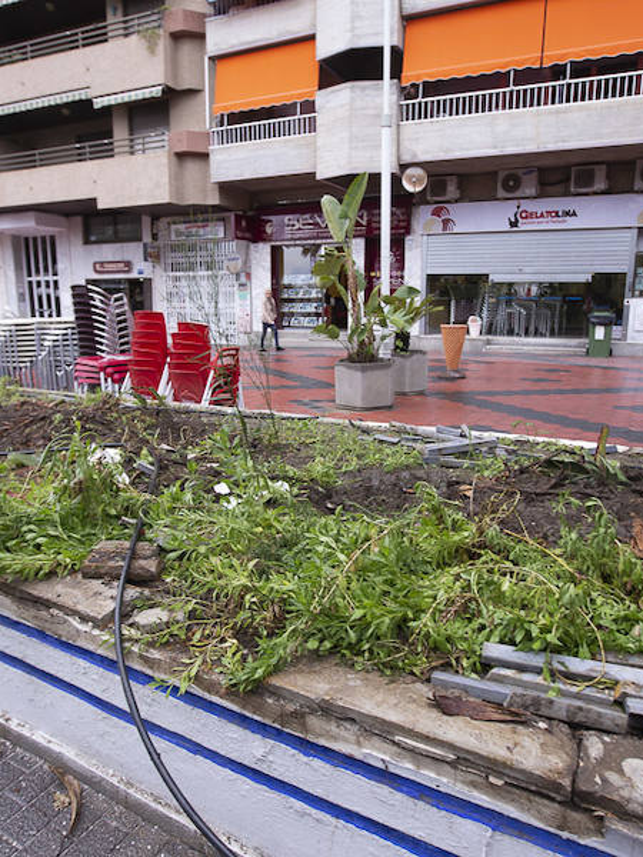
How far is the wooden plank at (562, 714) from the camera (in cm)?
160.6
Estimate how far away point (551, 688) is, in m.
1.694
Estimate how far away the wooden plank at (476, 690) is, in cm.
171.6
